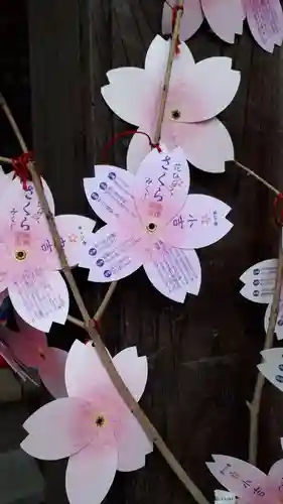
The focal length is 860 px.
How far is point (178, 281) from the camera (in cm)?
80.4
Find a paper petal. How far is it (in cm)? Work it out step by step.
Pixel: (161, 185)
Edge pixels: (146, 226), (173, 150)
Size in the image = sqrt((173 - 146)^2 + (226 - 150)^2) = 81 px
Real size ≈ 7.4 cm
Distance from the camera = focal length * real size / size in the image = 860 * 7.4 / 81 = 78.6 cm
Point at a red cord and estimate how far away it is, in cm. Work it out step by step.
Pixel: (125, 134)
Edge pixels: (105, 146), (157, 143)
Size in the image = sqrt((157 - 105)^2 + (146 - 143)^2) = 52 px
Real size ≈ 4.8 cm
Distance from the camera = focal length * real size / size in the image = 860 * 4.8 / 52 = 79.4 cm
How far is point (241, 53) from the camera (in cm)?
83.5
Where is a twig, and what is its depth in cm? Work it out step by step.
Pixel: (257, 177)
Edge pixels: (234, 160), (279, 194)
Size in the image = sqrt((279 - 234)^2 + (194 - 160)^2) = 56 px
Real size ≈ 5.5 cm
Distance from the camera = focal length * real size / size in the image = 860 * 5.5 / 56 = 84.5 cm
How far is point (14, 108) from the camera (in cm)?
83.7
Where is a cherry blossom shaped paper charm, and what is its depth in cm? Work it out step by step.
Pixel: (152, 225)
Edge pixels: (100, 166), (200, 279)
Size in the image = sqrt((200 - 100)^2 + (279 - 166)^2) = 151 px
Real size ≈ 14.0 cm
Distance from the camera = focal length * real size / size in the image = 860 * 14.0 / 151 = 79.7 cm
